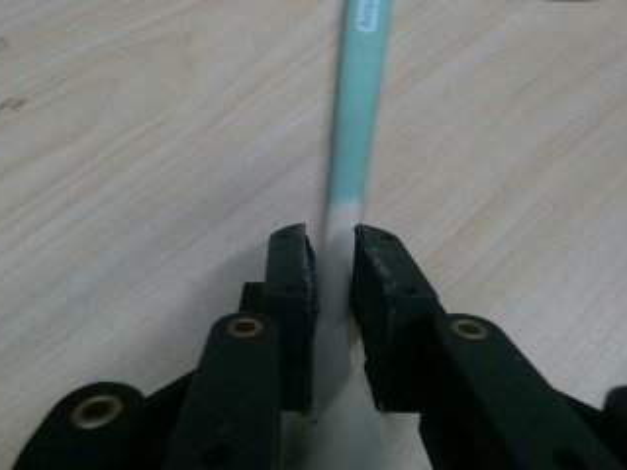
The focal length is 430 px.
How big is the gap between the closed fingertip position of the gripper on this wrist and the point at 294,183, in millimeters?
28

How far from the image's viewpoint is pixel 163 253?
11.5 cm

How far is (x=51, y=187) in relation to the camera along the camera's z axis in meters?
0.120

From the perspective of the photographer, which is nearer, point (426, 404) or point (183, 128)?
point (426, 404)

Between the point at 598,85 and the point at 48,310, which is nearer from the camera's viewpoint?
the point at 48,310

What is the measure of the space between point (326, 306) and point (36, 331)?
0.076m

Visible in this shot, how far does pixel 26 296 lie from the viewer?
4.29 inches

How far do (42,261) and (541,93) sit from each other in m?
0.164

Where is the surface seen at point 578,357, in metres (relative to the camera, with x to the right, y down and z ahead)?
(0.070, 0.032, 0.115)

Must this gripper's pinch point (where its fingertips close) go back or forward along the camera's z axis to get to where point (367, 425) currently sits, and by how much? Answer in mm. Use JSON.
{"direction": "back", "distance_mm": 25}

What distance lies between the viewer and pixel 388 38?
0.149m

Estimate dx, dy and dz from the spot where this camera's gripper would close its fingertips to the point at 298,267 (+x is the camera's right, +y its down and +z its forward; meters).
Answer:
(-0.007, -0.001, -0.032)

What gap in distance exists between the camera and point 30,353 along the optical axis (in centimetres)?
10.4

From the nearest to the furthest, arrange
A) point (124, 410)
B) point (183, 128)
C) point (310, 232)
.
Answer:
point (124, 410) → point (310, 232) → point (183, 128)

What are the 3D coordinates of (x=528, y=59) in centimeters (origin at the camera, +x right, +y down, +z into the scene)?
(7.4, -6.1, 15.0)

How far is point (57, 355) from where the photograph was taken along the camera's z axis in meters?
0.104

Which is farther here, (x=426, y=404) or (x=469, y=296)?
(x=469, y=296)

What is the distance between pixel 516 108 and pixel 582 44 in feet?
0.136

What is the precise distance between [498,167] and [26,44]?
160 millimetres

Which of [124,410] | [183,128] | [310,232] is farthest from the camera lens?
[183,128]

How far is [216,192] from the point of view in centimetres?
12.3

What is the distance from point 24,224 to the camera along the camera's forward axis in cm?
11.6

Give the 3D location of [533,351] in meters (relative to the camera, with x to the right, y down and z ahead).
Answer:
(0.058, 0.031, 0.115)

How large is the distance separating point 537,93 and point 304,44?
80 millimetres

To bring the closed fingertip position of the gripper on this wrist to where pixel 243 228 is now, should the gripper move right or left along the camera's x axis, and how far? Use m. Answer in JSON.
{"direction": "left", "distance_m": 0.024}

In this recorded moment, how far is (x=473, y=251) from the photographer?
0.123 meters

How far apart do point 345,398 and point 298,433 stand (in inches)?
0.48
